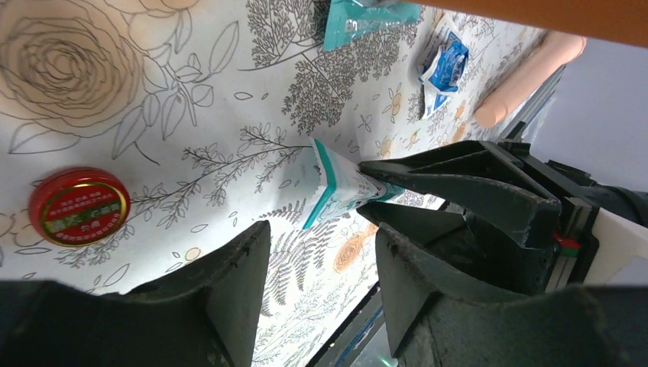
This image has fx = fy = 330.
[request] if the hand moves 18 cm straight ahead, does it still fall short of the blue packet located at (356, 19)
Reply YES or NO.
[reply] NO.
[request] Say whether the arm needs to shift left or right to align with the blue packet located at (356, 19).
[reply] right
